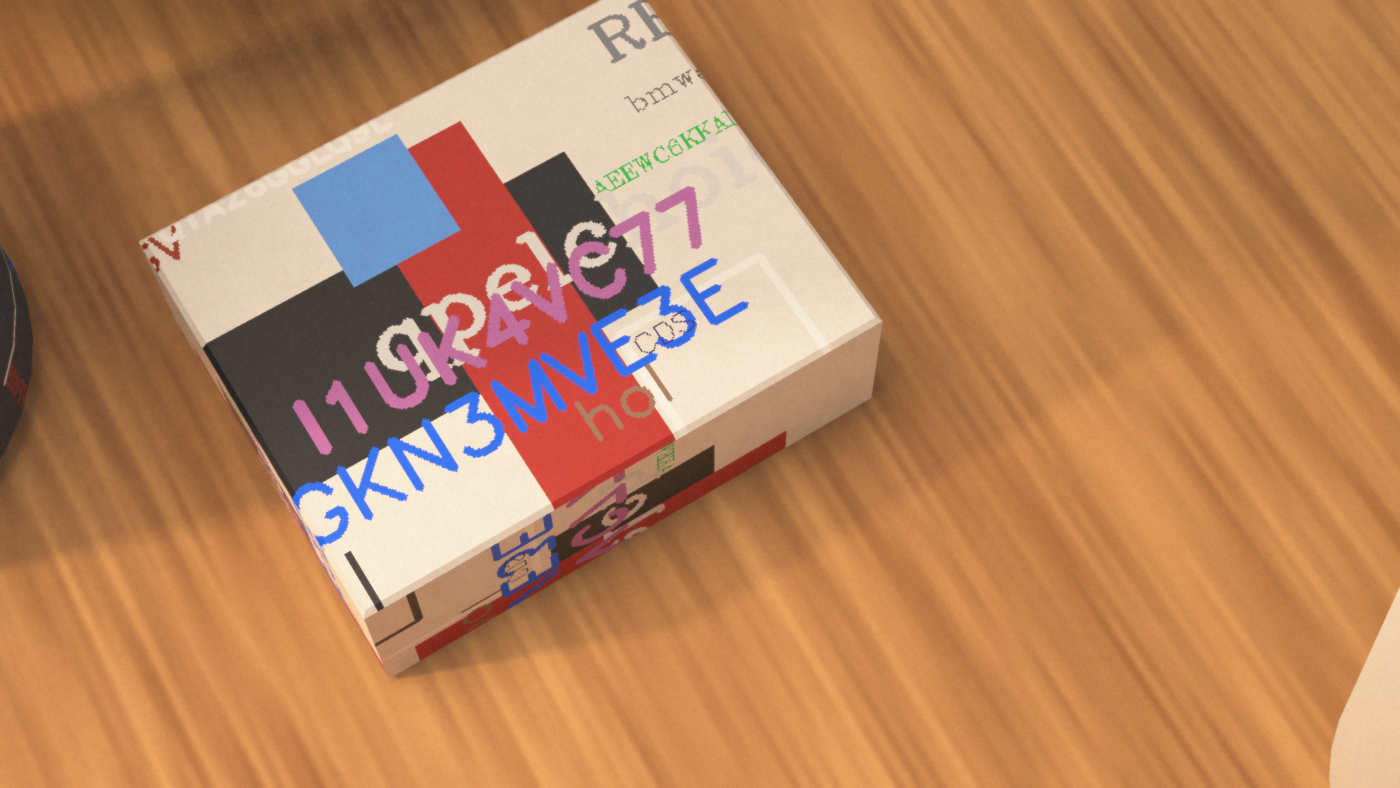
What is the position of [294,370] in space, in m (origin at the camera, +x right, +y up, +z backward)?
(-0.057, 0.003, -0.328)

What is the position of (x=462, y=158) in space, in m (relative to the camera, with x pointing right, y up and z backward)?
(-0.035, 0.035, -0.343)

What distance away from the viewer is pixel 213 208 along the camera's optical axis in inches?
13.36

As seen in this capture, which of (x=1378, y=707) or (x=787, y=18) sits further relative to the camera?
(x=787, y=18)

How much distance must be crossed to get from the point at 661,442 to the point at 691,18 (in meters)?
0.093

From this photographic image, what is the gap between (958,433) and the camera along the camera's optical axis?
1.162 feet

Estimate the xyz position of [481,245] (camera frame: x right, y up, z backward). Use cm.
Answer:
(-3.2, 2.1, -33.6)

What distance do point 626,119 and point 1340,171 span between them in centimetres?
11.7

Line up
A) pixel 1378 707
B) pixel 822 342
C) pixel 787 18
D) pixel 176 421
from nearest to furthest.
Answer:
pixel 1378 707 → pixel 822 342 → pixel 176 421 → pixel 787 18

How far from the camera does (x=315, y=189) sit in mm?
340

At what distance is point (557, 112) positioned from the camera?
0.346 meters

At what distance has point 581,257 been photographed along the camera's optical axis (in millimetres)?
336

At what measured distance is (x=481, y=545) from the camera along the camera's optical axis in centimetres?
31.7

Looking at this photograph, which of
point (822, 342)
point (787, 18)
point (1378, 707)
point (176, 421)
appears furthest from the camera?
point (787, 18)

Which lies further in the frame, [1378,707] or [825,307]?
[825,307]

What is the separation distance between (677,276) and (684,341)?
0.010m

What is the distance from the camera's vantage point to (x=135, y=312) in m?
0.364

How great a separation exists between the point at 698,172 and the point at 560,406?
0.042 meters

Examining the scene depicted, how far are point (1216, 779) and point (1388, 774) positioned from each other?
0.042m

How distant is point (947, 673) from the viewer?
1.110 ft

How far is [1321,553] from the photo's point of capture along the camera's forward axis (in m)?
0.346

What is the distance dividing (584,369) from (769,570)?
1.70 inches

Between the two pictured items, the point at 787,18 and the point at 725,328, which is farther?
the point at 787,18
